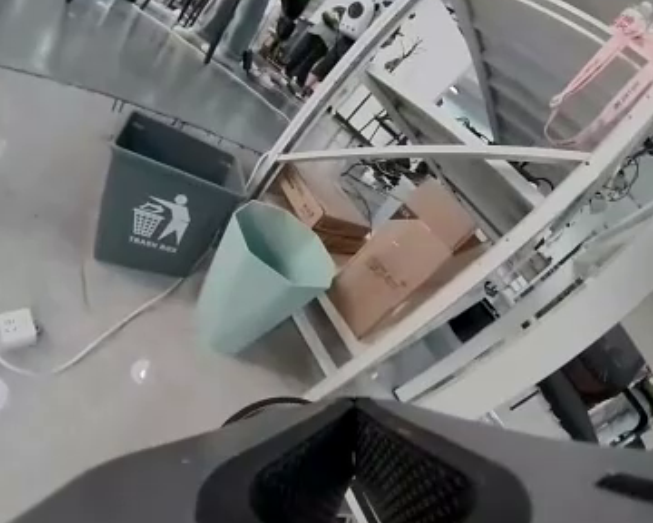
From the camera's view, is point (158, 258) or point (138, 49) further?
point (138, 49)

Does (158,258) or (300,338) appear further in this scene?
(300,338)

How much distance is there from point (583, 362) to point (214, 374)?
1.382m

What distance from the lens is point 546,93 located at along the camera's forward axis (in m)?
0.612

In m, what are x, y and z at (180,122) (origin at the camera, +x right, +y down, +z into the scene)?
(-0.329, -0.309, 0.543)

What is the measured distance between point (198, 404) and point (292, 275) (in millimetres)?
345

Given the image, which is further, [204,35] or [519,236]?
[204,35]

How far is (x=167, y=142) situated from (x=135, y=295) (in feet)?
1.103

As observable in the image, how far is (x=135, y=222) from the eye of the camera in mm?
476

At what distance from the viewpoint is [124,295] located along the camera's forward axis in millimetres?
515

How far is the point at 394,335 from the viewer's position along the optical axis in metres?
0.495

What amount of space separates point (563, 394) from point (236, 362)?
39.37 inches

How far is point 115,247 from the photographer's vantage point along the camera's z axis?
1.652ft

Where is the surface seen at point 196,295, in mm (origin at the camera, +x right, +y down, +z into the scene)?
(-319, 81, 641)

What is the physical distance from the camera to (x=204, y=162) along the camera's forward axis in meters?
0.598

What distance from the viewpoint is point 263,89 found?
1.644 meters

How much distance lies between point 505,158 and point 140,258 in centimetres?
75.4

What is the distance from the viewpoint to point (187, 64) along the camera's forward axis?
0.930 m

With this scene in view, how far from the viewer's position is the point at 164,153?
1.784 ft

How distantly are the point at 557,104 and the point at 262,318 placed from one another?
0.653m

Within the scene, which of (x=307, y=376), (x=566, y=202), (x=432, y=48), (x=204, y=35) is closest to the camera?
(x=566, y=202)

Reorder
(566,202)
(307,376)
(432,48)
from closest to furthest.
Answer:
(566,202) → (307,376) → (432,48)

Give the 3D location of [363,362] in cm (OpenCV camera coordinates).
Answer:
(7.4, 20.4, 52.9)
